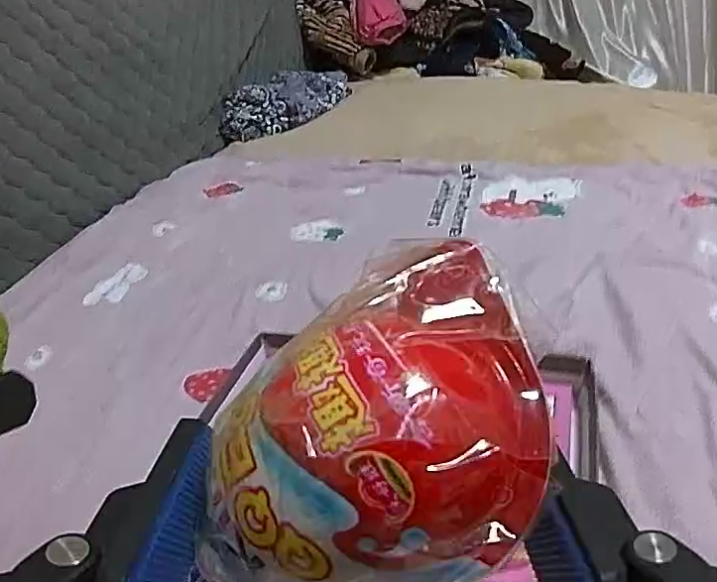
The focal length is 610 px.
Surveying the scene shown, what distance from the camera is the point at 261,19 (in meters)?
1.500

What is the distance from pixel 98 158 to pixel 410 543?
106.7 cm

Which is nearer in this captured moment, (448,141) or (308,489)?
(308,489)

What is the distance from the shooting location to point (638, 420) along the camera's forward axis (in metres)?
0.445

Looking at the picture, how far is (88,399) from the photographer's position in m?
0.538

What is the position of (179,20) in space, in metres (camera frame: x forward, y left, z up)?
(1.212, 0.396, 0.595)

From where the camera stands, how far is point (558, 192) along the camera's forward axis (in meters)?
0.835

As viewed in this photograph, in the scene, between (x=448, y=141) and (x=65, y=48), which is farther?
(x=448, y=141)

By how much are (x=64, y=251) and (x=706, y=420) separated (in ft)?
2.649

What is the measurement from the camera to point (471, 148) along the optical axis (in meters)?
1.073

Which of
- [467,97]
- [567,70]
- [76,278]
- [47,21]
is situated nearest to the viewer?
[76,278]

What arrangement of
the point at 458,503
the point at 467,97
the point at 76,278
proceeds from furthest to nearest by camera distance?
1. the point at 467,97
2. the point at 76,278
3. the point at 458,503

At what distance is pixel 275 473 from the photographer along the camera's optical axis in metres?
0.081

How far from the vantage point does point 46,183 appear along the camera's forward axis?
2.899 ft

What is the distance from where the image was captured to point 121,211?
89.1cm

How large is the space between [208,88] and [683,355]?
3.752ft

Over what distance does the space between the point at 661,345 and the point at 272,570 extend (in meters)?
0.521

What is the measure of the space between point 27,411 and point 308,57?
1.773m

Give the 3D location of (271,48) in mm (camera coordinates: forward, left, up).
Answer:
(1578, 242, 669)

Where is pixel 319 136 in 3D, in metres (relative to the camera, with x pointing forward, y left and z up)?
(1.254, 0.082, 0.325)

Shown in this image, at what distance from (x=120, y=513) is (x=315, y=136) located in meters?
1.229

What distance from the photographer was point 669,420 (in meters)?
0.439

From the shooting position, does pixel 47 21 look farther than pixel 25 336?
Yes
